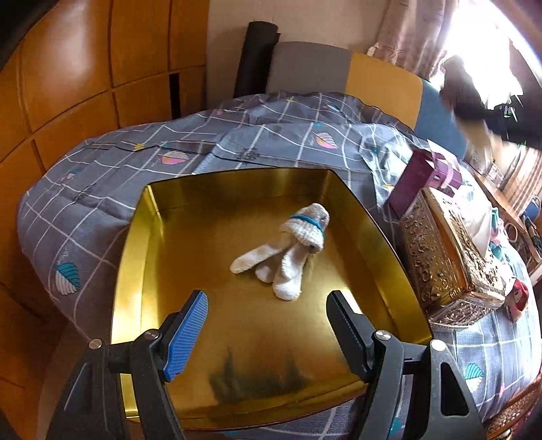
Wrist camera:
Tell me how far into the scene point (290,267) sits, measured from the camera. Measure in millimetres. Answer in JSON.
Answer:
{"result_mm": 212}
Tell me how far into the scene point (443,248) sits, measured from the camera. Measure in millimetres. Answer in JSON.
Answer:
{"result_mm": 161}
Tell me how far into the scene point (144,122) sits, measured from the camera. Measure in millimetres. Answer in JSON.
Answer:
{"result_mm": 764}
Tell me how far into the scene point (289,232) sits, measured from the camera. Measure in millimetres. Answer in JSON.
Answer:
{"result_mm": 229}
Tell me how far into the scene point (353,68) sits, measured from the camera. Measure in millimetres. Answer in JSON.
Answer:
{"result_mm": 668}
